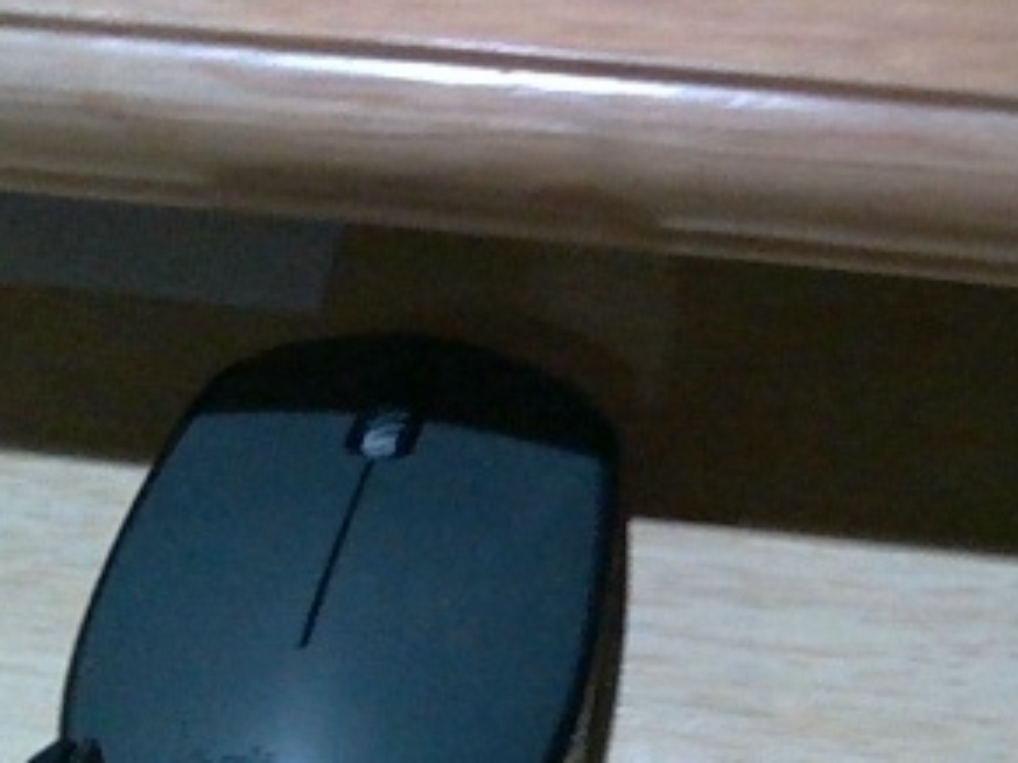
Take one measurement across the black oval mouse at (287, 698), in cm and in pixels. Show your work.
Physical size ≈ 5.8 cm
Opposite edges: (73, 668), (586, 740)
Size in pixels = √((586 − 73)² + (740 − 668)²) = 518 px
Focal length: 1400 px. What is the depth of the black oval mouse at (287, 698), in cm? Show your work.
Distance = focal length × physical size ÷ size in pixels = 1400 × 5.8 ÷ 518 = 15.7 cm
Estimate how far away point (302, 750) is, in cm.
14.7
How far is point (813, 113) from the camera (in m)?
0.12
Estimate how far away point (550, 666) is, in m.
0.16
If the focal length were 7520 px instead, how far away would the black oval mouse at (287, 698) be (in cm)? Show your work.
Distance = focal length × physical size ÷ size in pixels = 7520 × 5.8 ÷ 518 = 84.2 cm
